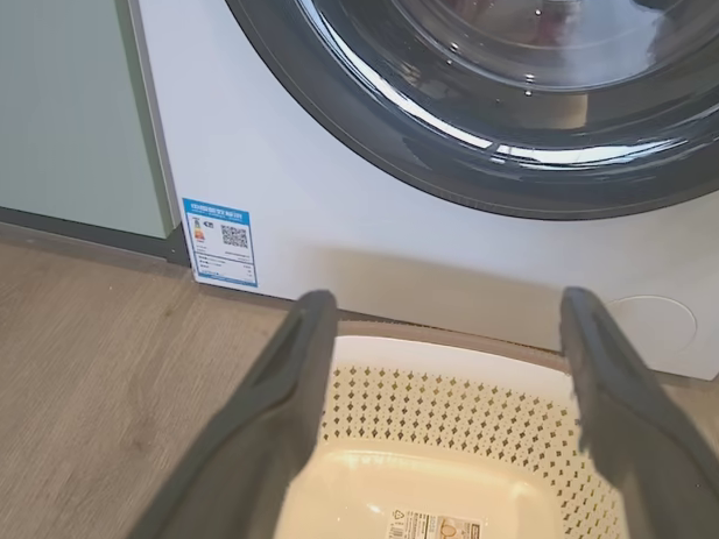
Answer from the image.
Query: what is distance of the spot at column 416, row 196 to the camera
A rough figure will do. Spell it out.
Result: fifty-two centimetres
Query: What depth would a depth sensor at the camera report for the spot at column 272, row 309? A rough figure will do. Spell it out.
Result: seventy-one centimetres
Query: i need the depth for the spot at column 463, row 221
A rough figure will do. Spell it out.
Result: fifty-three centimetres
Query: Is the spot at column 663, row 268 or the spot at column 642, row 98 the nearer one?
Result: the spot at column 642, row 98
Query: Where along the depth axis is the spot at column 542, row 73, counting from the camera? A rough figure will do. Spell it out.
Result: forty-three centimetres
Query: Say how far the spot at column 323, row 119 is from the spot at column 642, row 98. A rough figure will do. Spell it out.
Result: twenty-four centimetres
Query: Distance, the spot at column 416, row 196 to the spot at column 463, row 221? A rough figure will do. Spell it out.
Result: five centimetres
